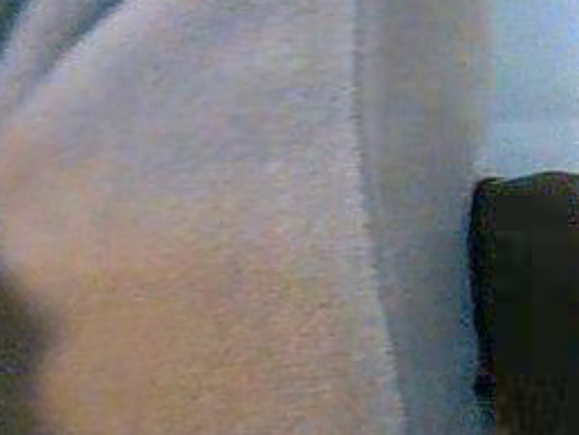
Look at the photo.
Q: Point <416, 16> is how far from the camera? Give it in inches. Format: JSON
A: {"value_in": 3.6}
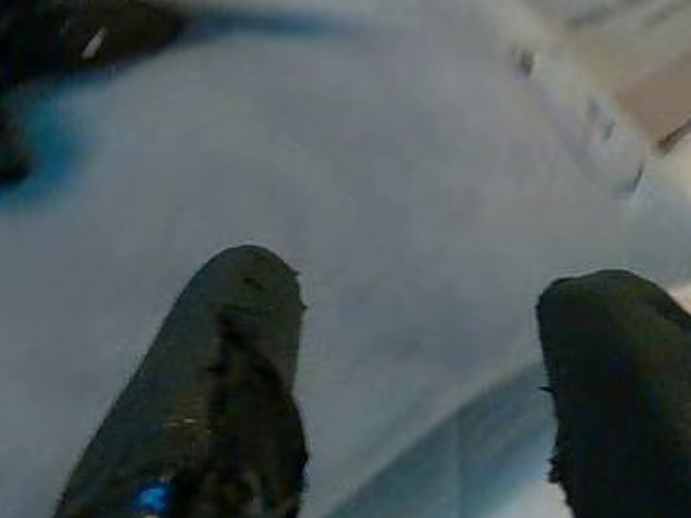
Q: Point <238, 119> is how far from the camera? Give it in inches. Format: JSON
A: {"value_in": 11.3}
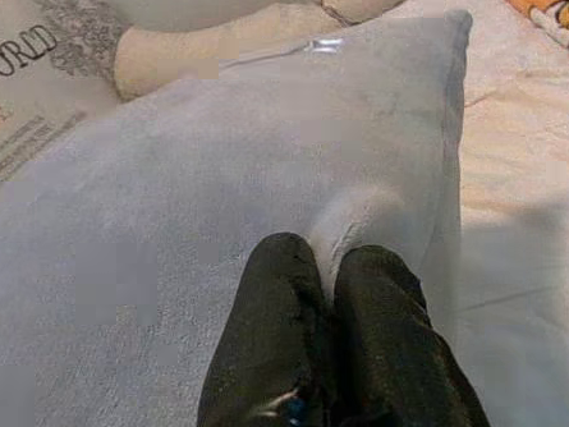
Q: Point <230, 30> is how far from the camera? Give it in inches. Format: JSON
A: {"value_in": 43.1}
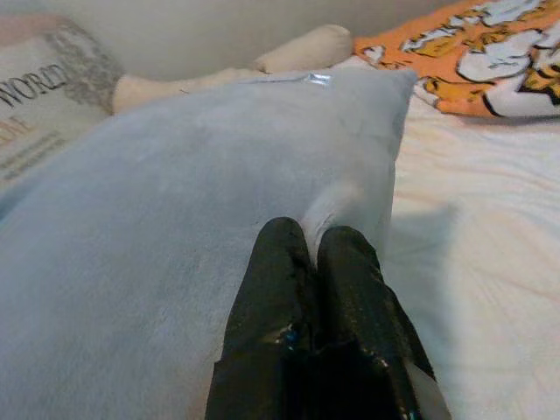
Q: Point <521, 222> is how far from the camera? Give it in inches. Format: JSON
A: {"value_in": 13.1}
